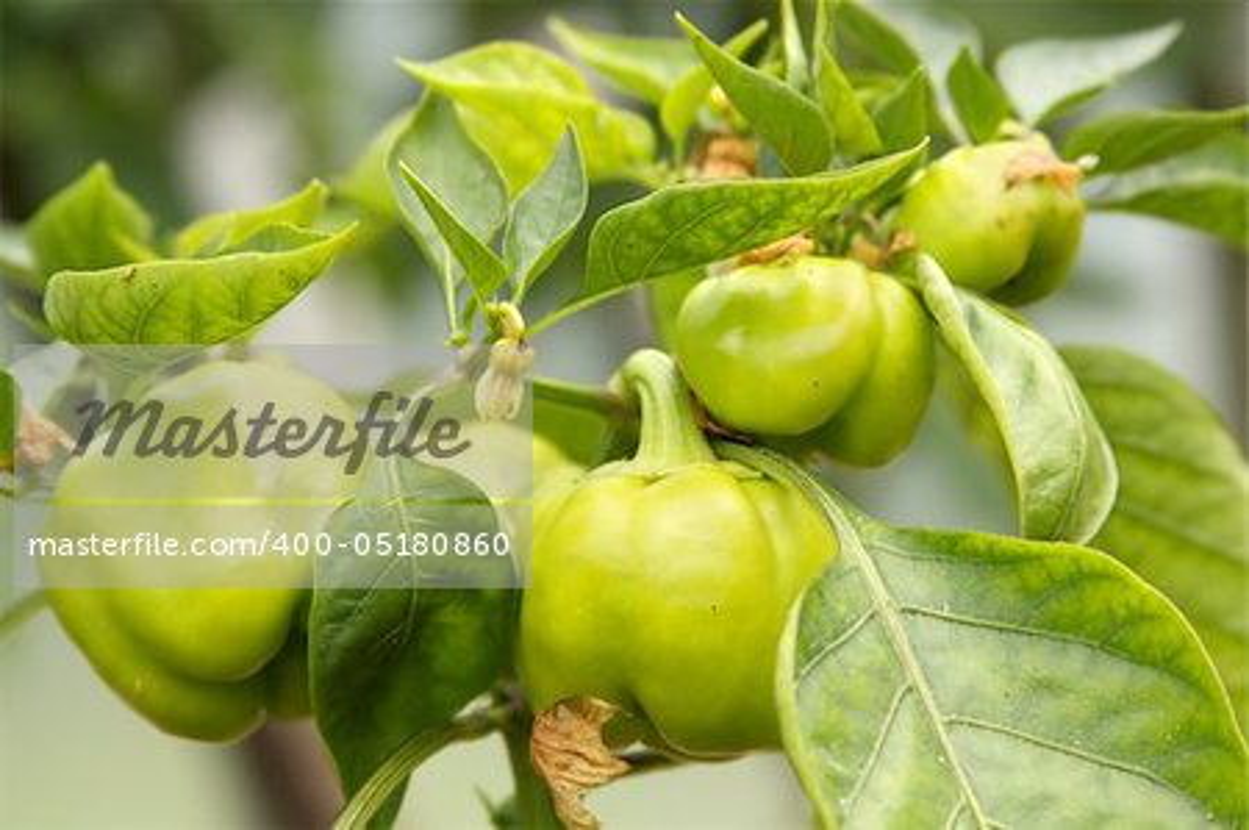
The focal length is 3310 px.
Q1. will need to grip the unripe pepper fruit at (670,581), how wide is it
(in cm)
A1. A gripper closing on the unripe pepper fruit at (670,581) needs an opening of about 6.3 centimeters.

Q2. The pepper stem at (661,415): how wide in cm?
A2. The estimated width of the pepper stem at (661,415) is 1.2 centimeters.

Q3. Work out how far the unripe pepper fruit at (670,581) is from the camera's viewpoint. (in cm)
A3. In camera coordinates, the unripe pepper fruit at (670,581) has a depth of 75.3 centimeters.

